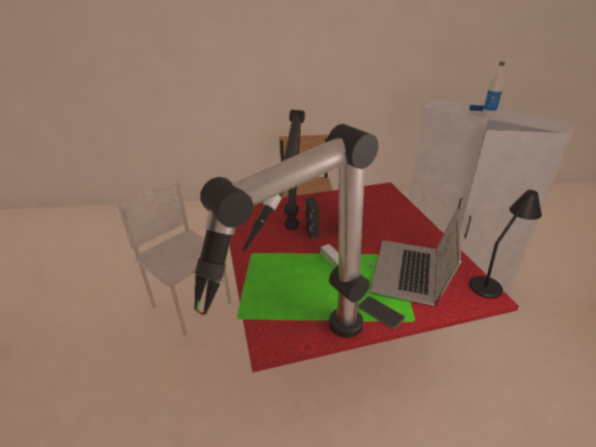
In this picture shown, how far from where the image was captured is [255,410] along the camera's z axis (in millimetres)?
2041

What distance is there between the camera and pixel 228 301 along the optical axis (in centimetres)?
270.3

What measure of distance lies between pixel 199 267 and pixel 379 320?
0.736 meters

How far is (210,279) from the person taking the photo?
86.7cm

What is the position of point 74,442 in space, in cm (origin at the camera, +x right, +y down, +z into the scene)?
(-113.1, 111.2, 191.5)

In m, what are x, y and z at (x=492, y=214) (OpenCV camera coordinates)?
(1.194, -0.054, 2.323)

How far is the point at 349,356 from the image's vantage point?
2.320 metres

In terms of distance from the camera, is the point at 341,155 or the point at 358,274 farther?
the point at 358,274

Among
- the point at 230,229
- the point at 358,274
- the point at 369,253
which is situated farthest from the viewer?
the point at 369,253

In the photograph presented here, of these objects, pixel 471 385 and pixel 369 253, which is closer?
pixel 369 253

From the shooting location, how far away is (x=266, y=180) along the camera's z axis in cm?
86.3

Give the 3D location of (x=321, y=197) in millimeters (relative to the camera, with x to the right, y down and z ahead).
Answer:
(131, -141, 2084)

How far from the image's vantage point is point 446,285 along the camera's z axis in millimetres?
1313

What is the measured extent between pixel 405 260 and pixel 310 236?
1.432 ft

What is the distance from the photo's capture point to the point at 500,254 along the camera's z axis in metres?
2.464

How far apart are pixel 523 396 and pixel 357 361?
0.916 metres

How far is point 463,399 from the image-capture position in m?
2.067

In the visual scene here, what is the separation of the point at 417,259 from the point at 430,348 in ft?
3.397

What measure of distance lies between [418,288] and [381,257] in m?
0.221

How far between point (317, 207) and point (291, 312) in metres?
0.508

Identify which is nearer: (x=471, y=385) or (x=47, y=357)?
(x=471, y=385)

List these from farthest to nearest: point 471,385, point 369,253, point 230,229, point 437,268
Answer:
point 471,385
point 369,253
point 437,268
point 230,229

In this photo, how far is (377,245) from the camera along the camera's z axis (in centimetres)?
170.7
